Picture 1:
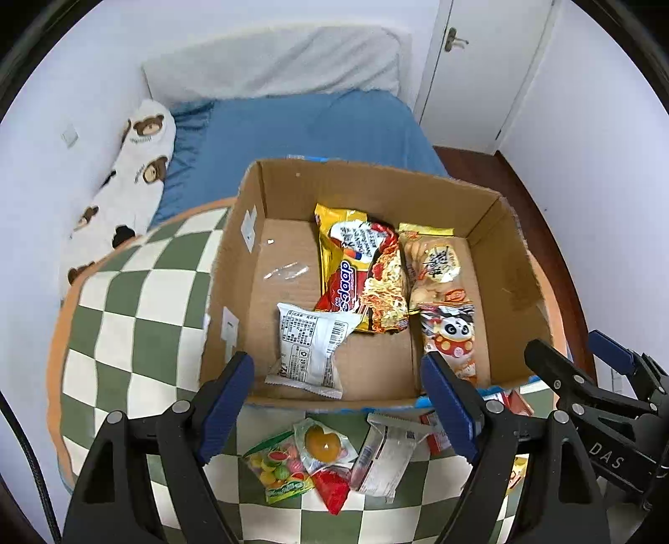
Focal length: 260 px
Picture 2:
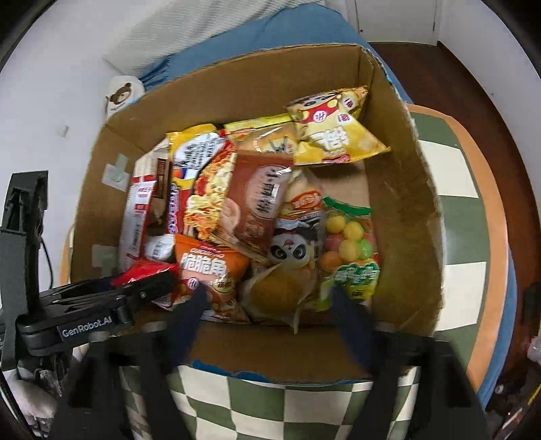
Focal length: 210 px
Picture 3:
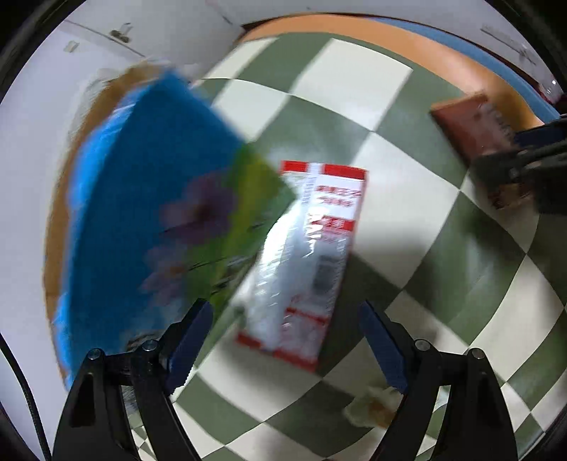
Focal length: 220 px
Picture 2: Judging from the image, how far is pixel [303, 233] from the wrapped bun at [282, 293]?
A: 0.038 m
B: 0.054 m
B
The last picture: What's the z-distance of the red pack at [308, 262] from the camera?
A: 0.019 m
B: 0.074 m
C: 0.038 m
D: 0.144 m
D
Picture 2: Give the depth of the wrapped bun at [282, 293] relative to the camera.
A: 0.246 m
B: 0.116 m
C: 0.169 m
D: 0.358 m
C
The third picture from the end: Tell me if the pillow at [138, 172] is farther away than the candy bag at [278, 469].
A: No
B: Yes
B
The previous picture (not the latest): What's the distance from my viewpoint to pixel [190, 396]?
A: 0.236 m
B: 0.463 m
A
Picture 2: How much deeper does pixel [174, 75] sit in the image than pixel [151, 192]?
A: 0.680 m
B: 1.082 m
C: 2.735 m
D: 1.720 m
A
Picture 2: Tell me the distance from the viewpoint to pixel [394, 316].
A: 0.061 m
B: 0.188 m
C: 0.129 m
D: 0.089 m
C
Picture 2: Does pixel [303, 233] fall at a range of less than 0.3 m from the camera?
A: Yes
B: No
A
